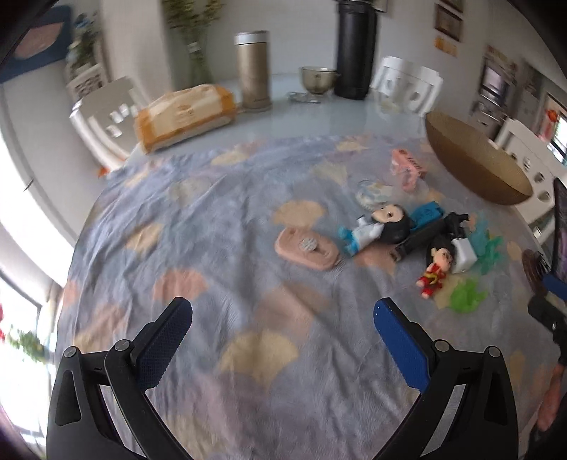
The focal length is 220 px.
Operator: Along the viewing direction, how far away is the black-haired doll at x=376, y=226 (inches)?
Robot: It's about 7.2 inches away.
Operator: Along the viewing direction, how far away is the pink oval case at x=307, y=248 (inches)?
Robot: It's about 7.5 inches away.
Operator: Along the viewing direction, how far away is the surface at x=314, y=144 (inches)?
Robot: It's about 12.7 inches away.
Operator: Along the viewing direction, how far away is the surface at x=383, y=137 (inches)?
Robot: It's about 14.1 inches away.
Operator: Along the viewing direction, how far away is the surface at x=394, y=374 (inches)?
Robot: It's about 5.0 inches away.
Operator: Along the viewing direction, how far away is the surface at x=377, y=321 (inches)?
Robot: It's about 4.0 inches away.
